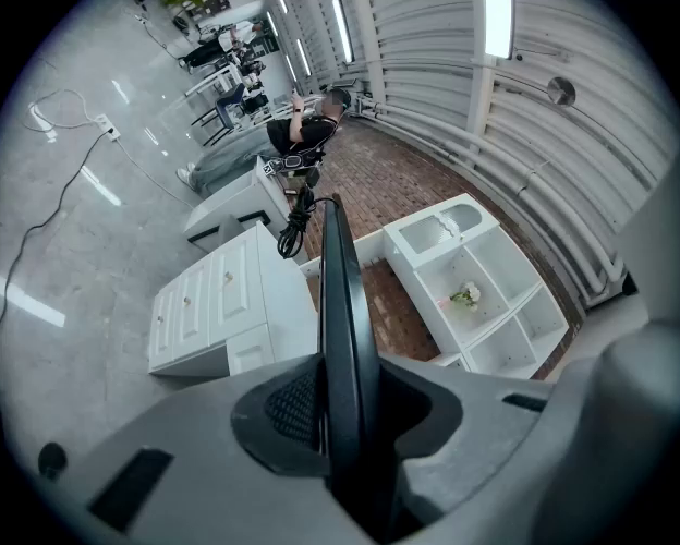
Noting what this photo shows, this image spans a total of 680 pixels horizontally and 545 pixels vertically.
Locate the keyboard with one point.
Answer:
(340,312)

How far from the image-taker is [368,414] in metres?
0.07

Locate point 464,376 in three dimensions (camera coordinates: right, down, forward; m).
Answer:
(0.058, 0.049, 0.058)

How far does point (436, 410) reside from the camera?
0.146 ft

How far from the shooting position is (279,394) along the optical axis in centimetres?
6.1

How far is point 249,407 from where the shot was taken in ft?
0.15

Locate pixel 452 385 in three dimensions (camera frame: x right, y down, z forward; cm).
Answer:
(5.0, 5.0, 5.6)

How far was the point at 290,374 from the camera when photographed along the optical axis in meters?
0.07

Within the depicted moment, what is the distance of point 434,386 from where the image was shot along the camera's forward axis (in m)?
0.06

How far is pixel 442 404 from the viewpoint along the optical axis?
0.151ft

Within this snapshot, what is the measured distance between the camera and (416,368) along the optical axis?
78mm
